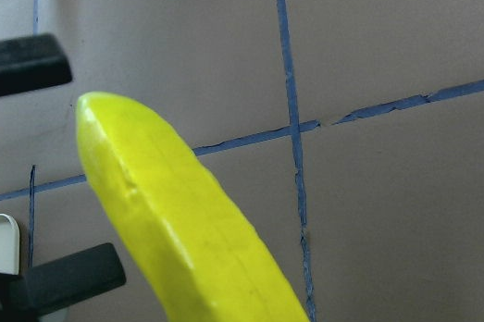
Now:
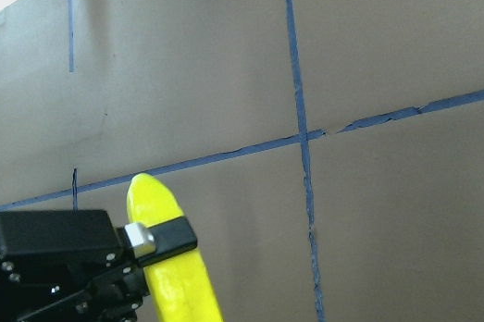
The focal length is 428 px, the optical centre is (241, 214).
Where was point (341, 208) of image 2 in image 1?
[337, 209]
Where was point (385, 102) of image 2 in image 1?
[388, 90]
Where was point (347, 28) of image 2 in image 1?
[345, 10]
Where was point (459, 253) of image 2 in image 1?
[476, 260]
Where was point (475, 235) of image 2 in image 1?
out of view
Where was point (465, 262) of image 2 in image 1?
[482, 270]
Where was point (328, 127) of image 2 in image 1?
[324, 118]
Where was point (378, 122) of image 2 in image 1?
[380, 112]
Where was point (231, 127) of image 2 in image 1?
[213, 118]
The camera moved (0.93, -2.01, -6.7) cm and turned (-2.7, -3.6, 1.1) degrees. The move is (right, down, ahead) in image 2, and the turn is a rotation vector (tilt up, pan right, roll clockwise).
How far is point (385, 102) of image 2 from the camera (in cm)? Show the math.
In image 1: (388, 90)
Lens distortion: small
Without the rotation = (388, 90) rotated by (2.7, 3.6, -1.1) degrees = (419, 61)
Parallax in y = 61 - 102 = -41 px
Pixels from centre = 61 - 214 = -153 px
Depth = (focal length * move down - pixels from centre * move ahead) / parallax = (428 * (-2.01) - (-153) * (-6.7)) / (-41) = (-860.28 - 1025.1) / (-41) = -1885.38 / (-41) = 46.0 cm
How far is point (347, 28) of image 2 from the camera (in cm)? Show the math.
In image 1: (345, 10)
Lens distortion: small
Without the rotation = (345, 10) rotated by (2.7, 3.6, -1.1) degrees = (373, -22)
Parallax in y = -22 - 28 = -50 px
Pixels from centre = -22 - 214 = -236 px
Depth = (focal length * move down - pixels from centre * move ahead) / parallax = (428 * (-2.01) - (-236) * (-6.7)) / (-50) = (-860.28 - 1581.2) / (-50) = -2441.48 / (-50) = 48.8 cm
